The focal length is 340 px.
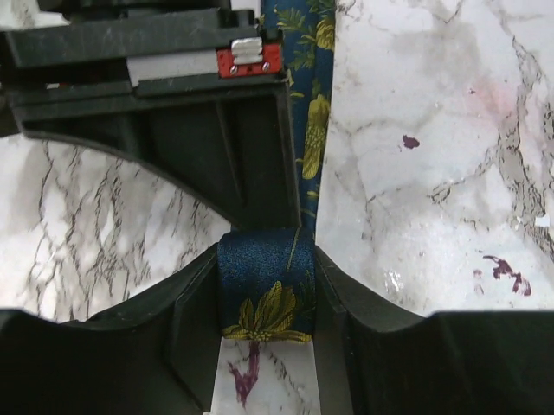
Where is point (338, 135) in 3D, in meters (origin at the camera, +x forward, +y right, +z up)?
(0.192, 0.034, 0.043)

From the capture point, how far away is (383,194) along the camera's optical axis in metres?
0.18

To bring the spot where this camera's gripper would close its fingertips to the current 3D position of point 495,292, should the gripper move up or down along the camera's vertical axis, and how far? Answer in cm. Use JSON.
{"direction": "down", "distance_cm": 2.0}

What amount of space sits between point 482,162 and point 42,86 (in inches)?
7.98

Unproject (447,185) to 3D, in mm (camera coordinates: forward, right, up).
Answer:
(179, 89, 14)

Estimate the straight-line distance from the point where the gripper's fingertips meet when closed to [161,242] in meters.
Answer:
0.07

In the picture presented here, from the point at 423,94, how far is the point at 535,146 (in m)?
0.07

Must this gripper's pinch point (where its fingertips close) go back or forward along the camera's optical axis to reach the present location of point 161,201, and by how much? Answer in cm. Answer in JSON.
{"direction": "forward", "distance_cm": 3.8}

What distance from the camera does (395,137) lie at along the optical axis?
189 mm

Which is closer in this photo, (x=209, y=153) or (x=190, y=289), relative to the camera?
(x=190, y=289)

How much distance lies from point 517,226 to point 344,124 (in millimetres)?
104

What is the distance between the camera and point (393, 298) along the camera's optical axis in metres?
0.16

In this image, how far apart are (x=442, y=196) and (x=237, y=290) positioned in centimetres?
12.3

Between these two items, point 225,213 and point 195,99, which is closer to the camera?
point 195,99

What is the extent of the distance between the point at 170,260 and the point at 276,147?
0.09m

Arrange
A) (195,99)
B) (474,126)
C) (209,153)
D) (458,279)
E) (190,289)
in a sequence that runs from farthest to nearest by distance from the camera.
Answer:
1. (474,126)
2. (458,279)
3. (209,153)
4. (195,99)
5. (190,289)

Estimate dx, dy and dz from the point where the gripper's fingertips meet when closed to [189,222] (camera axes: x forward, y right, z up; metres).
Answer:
(0.034, -0.042, 0.013)

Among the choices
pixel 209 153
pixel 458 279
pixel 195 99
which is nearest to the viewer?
pixel 195 99

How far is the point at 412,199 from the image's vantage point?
0.583ft

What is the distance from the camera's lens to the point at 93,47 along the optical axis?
101mm

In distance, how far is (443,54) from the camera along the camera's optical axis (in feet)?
0.67

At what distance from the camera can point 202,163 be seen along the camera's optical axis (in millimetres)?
139

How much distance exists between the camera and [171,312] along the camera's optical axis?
0.251 feet

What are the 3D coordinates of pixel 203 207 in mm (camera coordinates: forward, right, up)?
(185, -41, 3)

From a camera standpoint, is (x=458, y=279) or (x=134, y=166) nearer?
(x=458, y=279)

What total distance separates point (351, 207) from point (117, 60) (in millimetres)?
124

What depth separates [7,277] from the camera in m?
0.18
